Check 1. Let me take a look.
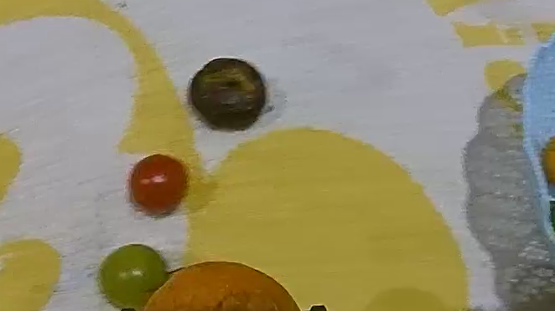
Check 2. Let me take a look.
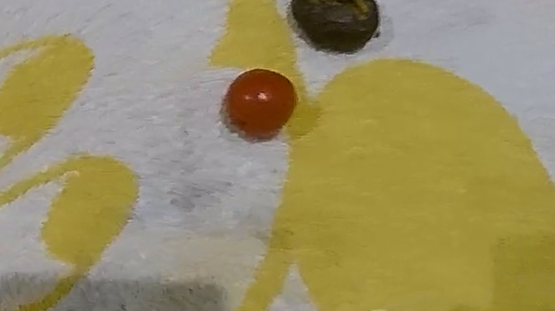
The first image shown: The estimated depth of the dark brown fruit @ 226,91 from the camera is 25.4 centimetres.
